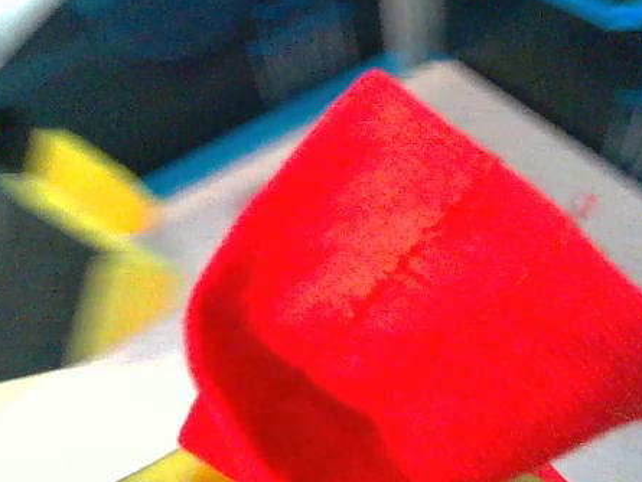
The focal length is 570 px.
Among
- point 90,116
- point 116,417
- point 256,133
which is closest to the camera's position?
point 116,417

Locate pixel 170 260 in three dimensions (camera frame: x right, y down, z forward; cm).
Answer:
(-16.0, 2.0, 60.1)

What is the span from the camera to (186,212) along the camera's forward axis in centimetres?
63.9

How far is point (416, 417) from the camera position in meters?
0.061

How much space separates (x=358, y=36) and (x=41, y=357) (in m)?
0.662

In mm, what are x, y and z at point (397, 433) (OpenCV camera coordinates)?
(8, 21, 62)

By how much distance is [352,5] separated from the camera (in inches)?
27.39

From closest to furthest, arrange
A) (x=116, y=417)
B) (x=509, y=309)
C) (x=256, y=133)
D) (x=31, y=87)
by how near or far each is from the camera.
(x=509, y=309), (x=116, y=417), (x=31, y=87), (x=256, y=133)

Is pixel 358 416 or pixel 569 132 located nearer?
pixel 358 416

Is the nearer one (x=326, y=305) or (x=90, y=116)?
(x=326, y=305)

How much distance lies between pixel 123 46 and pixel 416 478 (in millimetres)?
607

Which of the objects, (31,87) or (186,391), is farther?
(31,87)

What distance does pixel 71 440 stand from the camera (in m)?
0.494

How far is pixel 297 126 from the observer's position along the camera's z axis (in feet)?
2.342

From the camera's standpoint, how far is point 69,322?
0.524 ft

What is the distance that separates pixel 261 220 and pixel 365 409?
2.4cm

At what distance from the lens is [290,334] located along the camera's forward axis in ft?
0.206

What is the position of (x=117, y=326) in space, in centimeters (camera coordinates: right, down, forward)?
(-6.1, 2.6, 17.0)

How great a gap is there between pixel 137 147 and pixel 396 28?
1.219ft

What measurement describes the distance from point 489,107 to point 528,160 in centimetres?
9.7

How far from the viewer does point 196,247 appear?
605mm

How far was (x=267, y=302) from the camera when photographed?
0.205ft
